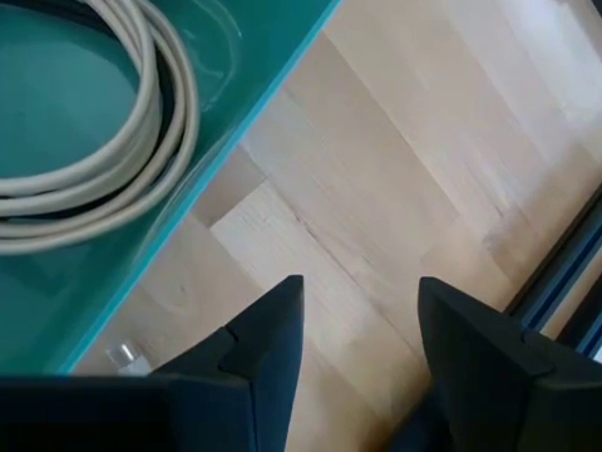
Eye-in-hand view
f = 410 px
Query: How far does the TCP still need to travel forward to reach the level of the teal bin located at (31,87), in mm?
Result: 116 mm.
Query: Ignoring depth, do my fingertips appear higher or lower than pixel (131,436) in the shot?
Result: Higher.
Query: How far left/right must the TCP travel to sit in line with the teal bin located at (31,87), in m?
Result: 0.158 m left.
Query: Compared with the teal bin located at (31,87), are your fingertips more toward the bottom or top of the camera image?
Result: Bottom.
